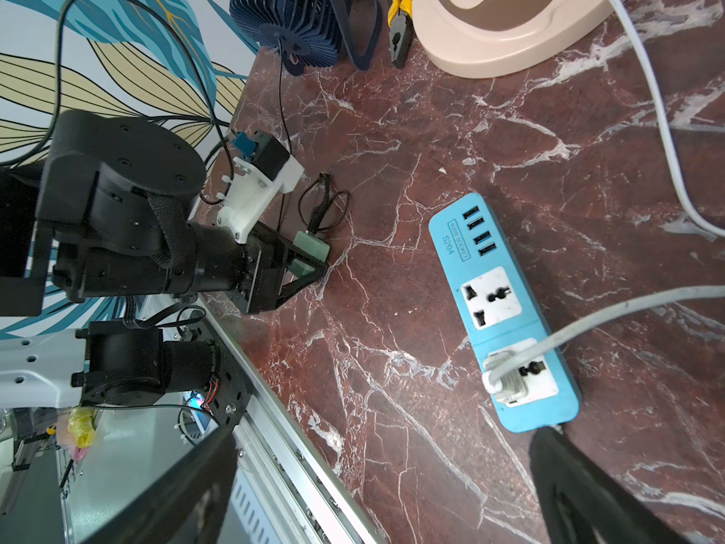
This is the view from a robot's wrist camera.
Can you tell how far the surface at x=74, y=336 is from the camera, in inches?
13.4
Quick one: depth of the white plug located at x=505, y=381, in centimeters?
19.5
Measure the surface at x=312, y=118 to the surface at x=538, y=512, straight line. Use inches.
18.2
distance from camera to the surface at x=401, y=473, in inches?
10.5
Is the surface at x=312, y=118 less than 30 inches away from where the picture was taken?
Yes.
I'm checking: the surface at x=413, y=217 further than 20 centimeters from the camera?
Yes.
